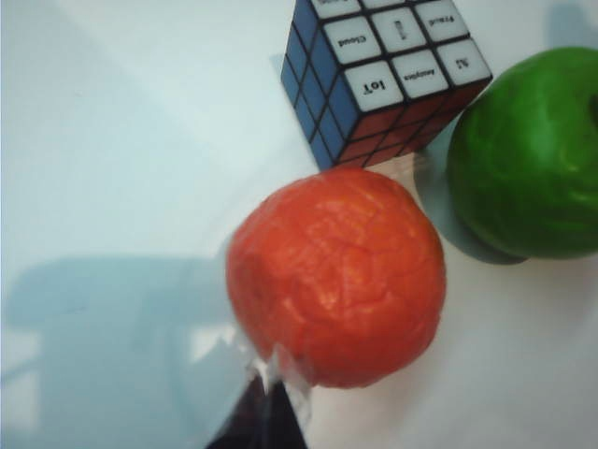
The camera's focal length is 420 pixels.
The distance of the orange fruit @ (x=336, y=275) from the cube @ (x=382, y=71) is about 7.8 cm.
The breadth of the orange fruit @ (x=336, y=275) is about 6.7 cm.
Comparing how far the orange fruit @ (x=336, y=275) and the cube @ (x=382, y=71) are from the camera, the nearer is the orange fruit.
